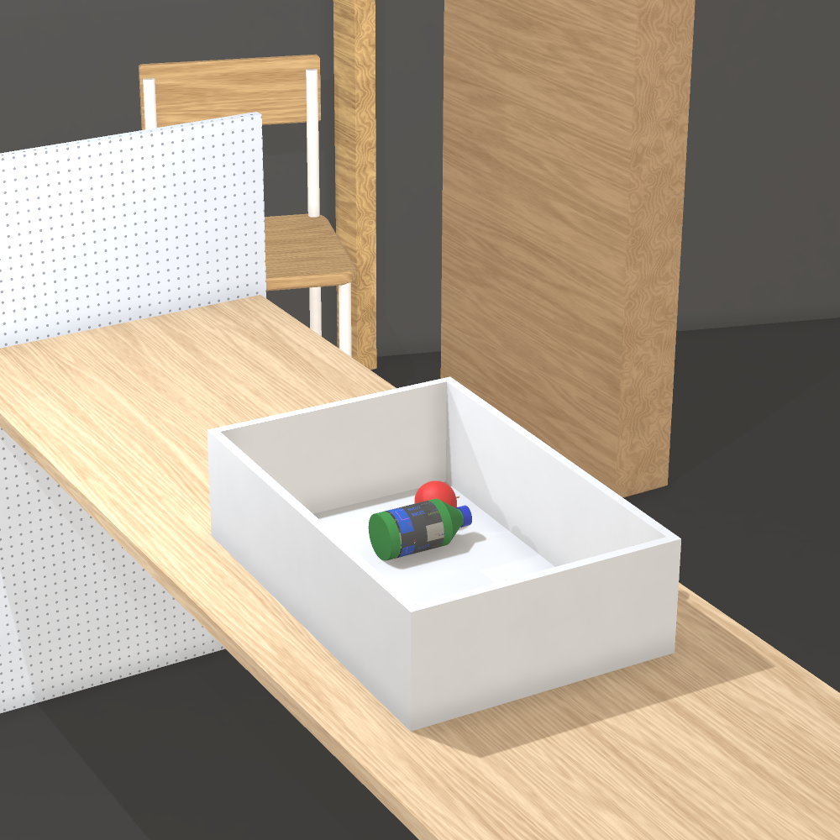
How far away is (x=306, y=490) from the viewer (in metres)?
3.278

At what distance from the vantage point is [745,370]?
18.537ft

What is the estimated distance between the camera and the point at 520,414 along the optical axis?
524.8 centimetres

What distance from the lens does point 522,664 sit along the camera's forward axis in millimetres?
2818

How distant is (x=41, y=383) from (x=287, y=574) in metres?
0.901

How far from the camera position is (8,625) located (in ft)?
13.440

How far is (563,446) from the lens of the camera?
201.26 inches

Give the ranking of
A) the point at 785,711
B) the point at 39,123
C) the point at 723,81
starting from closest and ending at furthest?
the point at 785,711 < the point at 39,123 < the point at 723,81

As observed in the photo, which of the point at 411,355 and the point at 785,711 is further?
the point at 411,355

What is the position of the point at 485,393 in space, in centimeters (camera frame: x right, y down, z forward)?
(15.9, -6.4, 536.8)

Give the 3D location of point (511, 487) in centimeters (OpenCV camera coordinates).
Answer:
(13.2, 9.8, 322.2)

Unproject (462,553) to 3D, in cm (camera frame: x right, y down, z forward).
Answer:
(6.1, 19.1, 319.0)

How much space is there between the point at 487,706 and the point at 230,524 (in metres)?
0.543

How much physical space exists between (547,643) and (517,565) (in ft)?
1.118

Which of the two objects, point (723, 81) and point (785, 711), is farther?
point (723, 81)

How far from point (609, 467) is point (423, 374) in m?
0.809

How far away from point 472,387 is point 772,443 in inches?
28.98

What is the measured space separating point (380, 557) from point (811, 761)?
2.427ft

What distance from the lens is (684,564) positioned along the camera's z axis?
4.706 metres

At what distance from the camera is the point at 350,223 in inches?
215.68

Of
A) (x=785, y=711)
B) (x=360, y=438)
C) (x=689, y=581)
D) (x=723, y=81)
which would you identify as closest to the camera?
(x=785, y=711)

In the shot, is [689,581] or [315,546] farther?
[689,581]

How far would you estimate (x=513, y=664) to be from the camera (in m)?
2.810
